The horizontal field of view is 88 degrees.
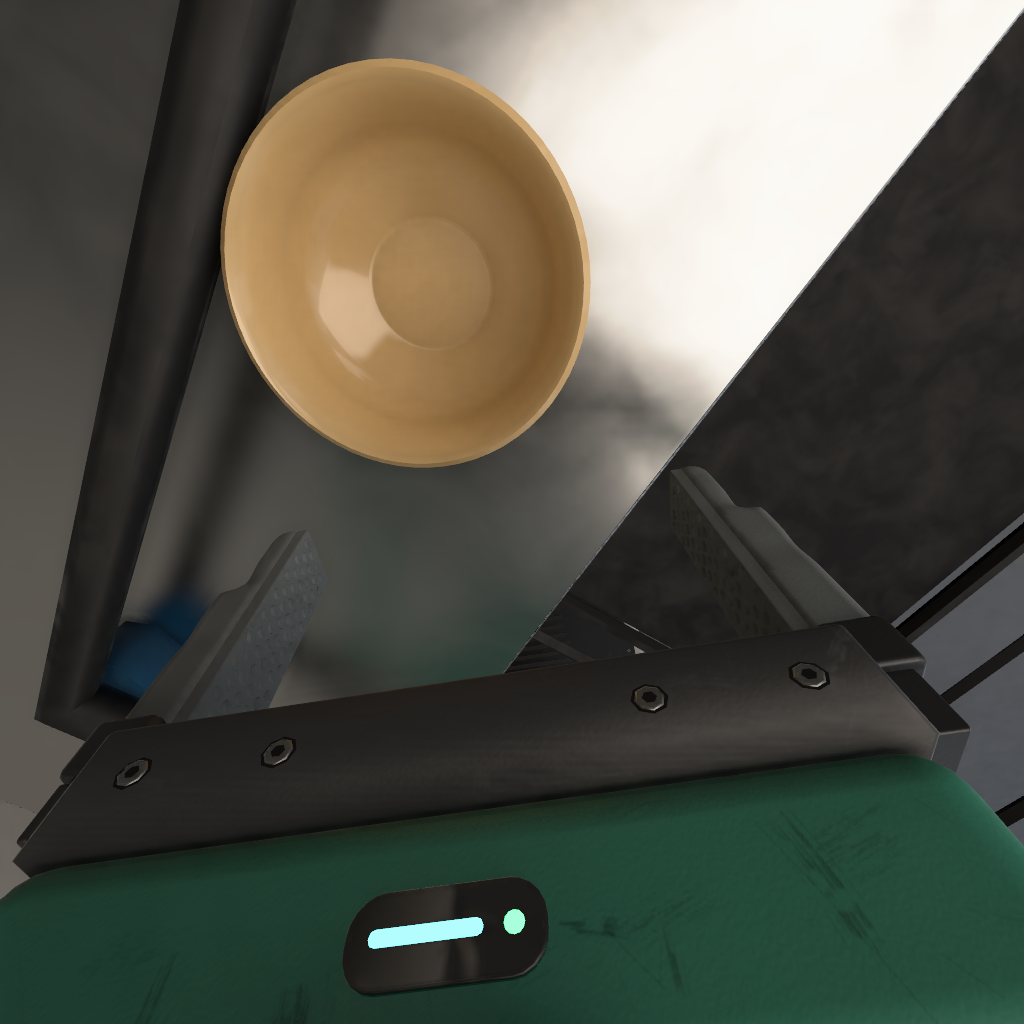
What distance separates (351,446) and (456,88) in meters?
0.102

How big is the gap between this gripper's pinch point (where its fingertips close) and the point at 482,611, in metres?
0.103

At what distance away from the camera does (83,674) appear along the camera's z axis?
23.1cm

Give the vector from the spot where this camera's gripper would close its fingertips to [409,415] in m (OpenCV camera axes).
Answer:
(-0.031, -0.040, 0.029)

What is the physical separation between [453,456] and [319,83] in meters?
0.103

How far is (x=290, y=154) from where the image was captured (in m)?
0.148

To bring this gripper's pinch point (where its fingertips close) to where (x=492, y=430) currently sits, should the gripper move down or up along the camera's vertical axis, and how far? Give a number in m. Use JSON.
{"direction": "up", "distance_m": 0.032}

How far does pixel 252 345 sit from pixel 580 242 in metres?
0.103

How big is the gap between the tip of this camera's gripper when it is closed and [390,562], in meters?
0.101

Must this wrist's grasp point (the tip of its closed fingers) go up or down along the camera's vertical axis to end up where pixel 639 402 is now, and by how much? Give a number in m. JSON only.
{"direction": "up", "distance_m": 0.048}

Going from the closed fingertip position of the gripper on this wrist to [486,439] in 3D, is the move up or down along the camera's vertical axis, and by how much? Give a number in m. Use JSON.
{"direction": "up", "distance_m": 0.029}

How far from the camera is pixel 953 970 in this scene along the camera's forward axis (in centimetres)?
4.1

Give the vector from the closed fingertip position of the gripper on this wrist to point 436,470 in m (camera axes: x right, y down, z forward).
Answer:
(-0.026, -0.023, 0.062)

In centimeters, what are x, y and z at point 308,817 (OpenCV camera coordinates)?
(-2.4, 3.6, 6.2)

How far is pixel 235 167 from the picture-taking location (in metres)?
0.142

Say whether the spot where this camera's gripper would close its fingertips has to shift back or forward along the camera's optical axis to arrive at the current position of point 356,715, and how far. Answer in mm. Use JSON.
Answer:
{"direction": "back", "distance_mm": 90}

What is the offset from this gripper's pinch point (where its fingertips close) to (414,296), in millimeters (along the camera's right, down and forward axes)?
(-29, -82, 25)

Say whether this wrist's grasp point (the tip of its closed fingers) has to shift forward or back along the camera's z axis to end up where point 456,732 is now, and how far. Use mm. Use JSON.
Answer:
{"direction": "back", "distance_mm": 95}

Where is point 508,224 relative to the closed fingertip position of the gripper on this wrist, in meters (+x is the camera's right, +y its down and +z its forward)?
(0.005, -0.099, 0.007)

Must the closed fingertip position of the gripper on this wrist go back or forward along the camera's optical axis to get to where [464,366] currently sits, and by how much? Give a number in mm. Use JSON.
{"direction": "forward", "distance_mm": 31}
